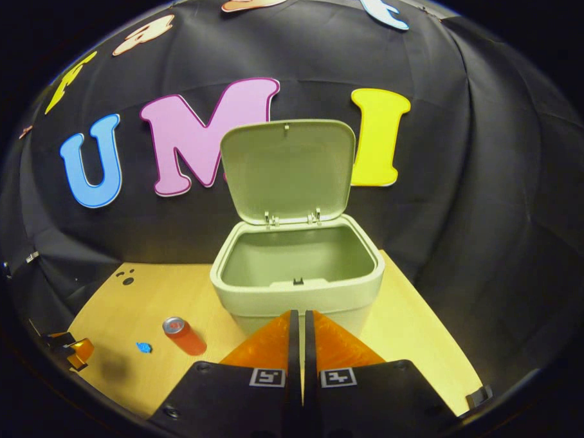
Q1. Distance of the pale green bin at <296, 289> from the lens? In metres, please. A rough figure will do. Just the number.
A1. 0.18

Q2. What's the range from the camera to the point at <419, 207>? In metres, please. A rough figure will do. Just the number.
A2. 0.56

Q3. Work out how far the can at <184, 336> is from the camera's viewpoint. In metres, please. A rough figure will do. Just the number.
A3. 0.30

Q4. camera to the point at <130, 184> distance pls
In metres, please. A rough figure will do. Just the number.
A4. 0.45

